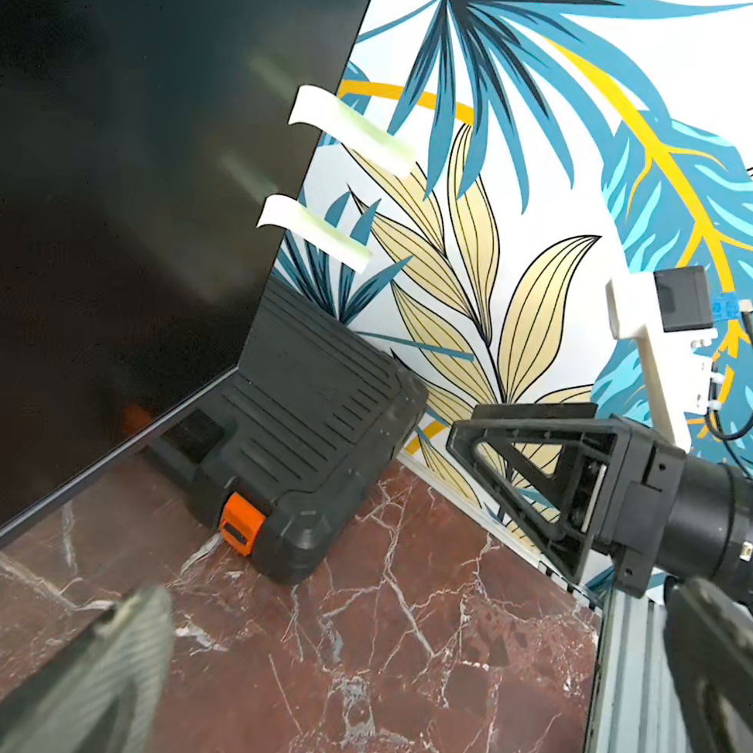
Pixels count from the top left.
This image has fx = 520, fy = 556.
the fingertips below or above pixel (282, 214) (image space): below
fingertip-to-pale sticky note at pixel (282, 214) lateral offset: 3 inches left
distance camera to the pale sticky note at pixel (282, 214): 12 inches
